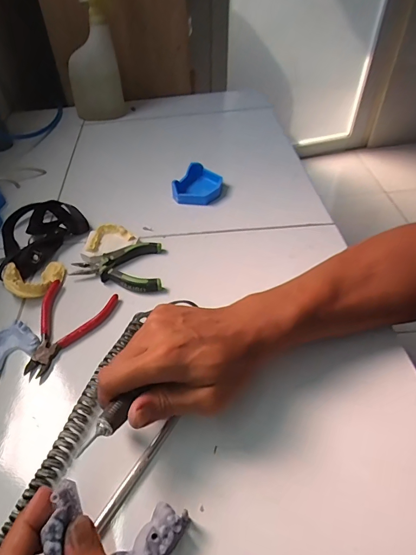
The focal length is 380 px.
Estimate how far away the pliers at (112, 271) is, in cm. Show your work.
Edge pixels: (72, 264), (164, 289)
Actual size across the view ≈ 11.8 cm
Size in pixels = √((164 - 72)² + (289 - 264)²) = 95 px
Distance = focal length × actual size / size in pixels = 380 × 11.8 / 95 = 47.2 cm
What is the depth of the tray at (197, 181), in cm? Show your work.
Edge pixels: (171, 184), (224, 184)
Actual size across the view ≈ 8.1 cm
Size in pixels = 224 - 171 = 53 px
Distance = focal length × actual size / size in pixels = 380 × 8.1 / 53 = 58.1 cm
